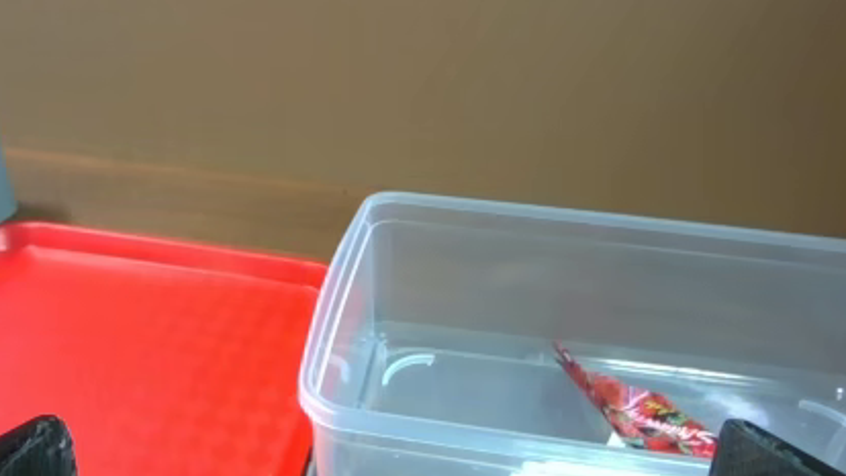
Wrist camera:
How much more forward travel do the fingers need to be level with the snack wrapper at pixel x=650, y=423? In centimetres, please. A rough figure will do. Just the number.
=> 17
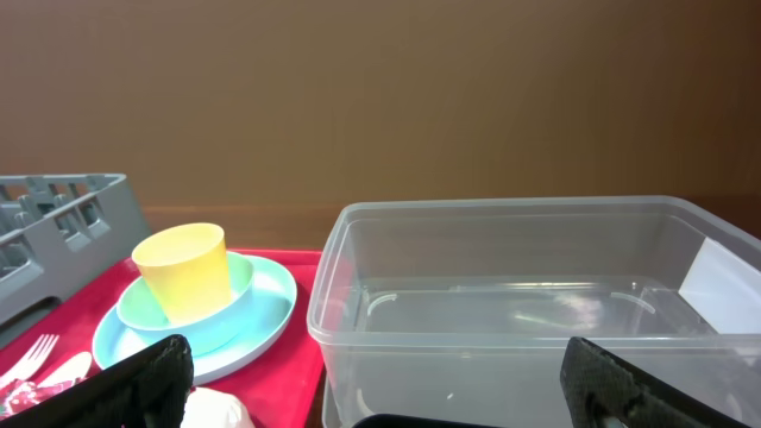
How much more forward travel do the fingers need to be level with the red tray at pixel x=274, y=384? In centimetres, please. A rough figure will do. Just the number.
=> 15
